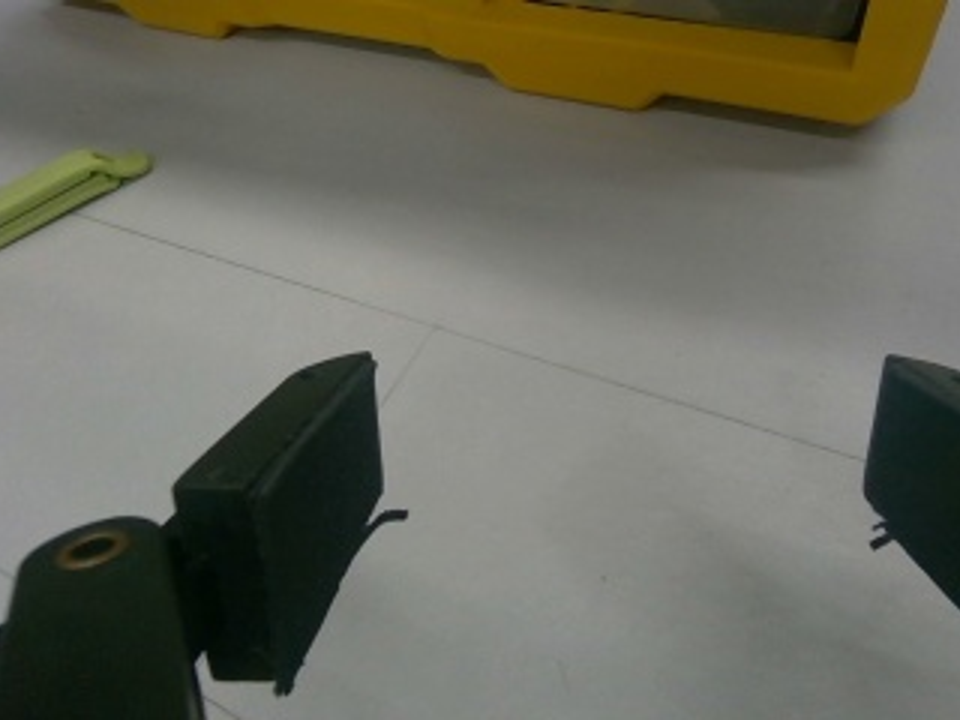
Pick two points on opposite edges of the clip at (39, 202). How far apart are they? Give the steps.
Actual span ≈ 1.7 cm
Edges: (24, 174), (49, 222)
Span in the image = √((49 − 24)² + (222 − 174)²) = 54 px
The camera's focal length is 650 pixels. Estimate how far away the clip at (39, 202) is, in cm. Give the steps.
Depth = focal length × actual span ÷ span in the image = 650 × 1.7 ÷ 54 = 20.5 cm
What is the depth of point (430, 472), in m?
0.143
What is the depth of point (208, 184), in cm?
21.5
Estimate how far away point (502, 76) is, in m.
0.223
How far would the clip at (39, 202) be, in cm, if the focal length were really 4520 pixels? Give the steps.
Depth = focal length × actual span ÷ span in the image = 4520 × 1.7 ÷ 54 = 142.3 cm
